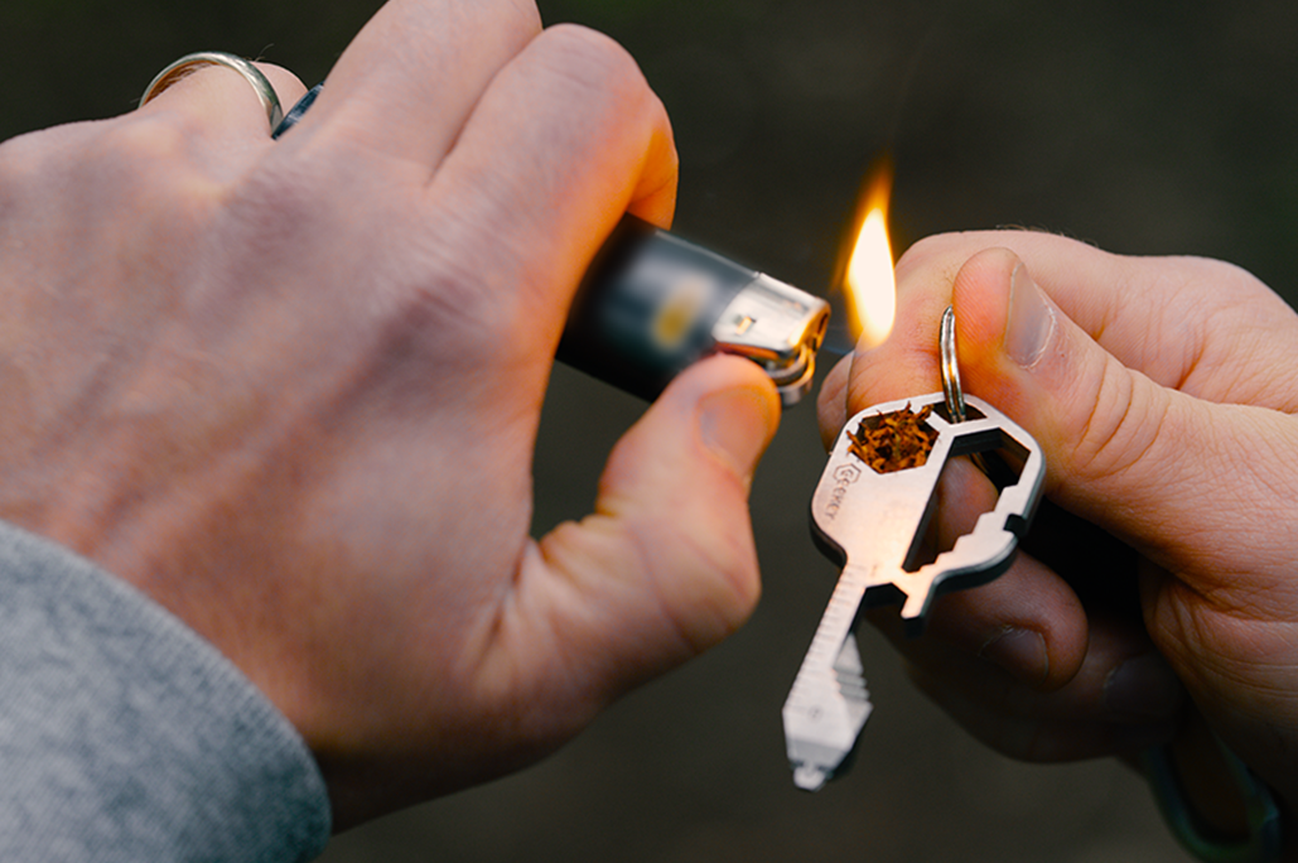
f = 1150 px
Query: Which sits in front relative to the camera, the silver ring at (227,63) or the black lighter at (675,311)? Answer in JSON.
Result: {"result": "black lighter"}
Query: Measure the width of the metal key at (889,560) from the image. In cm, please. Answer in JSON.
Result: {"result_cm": 2.5}
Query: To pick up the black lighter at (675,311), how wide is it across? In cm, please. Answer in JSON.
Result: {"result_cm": 2.2}
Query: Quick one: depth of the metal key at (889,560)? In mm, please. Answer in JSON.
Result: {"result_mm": 164}
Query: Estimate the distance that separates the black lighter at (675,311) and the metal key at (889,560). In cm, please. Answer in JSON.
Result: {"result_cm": 4.7}
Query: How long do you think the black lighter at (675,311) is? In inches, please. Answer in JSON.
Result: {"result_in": 3.2}
